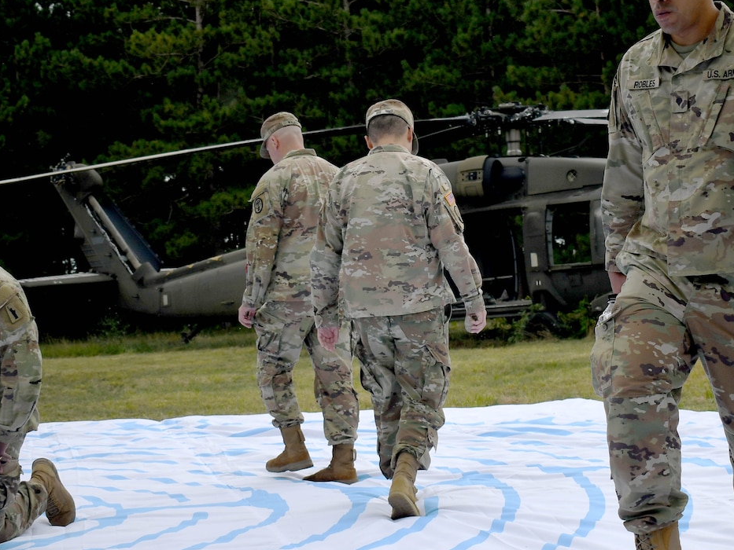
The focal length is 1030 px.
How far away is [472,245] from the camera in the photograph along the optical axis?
545 inches

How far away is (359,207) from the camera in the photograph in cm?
474

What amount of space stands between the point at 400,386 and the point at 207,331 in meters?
16.7

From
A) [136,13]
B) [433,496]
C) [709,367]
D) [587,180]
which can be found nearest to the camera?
[709,367]

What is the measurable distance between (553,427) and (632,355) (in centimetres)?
350

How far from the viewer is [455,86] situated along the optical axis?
22155mm

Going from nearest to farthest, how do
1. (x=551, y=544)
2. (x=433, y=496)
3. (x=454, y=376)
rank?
1. (x=551, y=544)
2. (x=433, y=496)
3. (x=454, y=376)

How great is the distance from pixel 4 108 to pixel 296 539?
20.7 metres

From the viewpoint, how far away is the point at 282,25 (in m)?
23.8

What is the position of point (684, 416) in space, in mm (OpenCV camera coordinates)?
(1912, 851, 6151)

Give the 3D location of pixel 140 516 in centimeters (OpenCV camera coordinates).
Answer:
(-100, 107, 458)

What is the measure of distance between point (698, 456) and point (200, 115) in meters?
18.9

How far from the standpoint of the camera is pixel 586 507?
4.17m

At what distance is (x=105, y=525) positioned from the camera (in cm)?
446

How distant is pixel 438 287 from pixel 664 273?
73.4 inches

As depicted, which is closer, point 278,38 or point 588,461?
point 588,461

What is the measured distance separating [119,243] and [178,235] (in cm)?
662

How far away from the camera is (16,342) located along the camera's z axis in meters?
4.04

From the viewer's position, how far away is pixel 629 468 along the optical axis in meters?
2.80

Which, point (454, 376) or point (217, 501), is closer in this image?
point (217, 501)

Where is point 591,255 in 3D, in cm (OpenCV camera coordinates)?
(281, -24, 1283)

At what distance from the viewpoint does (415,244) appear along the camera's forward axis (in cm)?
468

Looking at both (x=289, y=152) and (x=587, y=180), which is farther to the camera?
(x=587, y=180)
